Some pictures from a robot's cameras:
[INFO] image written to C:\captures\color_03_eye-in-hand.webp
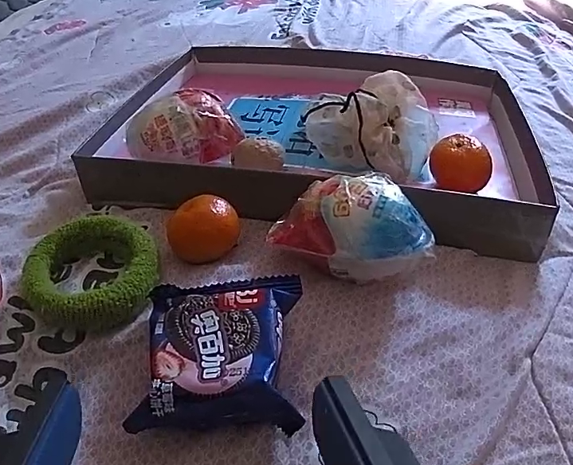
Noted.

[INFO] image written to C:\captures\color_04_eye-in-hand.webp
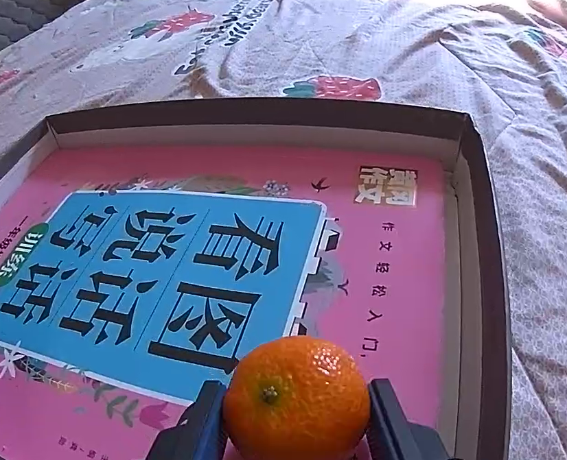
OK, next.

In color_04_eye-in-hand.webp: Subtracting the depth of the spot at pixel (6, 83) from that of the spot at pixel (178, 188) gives -23 cm.
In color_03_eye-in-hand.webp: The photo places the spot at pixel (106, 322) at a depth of 21 cm.
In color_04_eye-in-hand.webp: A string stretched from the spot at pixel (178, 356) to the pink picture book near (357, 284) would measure 8 cm.
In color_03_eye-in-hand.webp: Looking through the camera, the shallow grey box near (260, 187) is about 27 cm away.
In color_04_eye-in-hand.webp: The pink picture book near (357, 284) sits 17 cm from the camera.
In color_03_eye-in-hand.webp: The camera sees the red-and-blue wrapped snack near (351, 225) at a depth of 22 cm.
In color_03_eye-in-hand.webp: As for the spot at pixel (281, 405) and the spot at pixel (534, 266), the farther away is the spot at pixel (534, 266).
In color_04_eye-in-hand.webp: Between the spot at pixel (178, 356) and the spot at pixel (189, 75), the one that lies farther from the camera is the spot at pixel (189, 75).
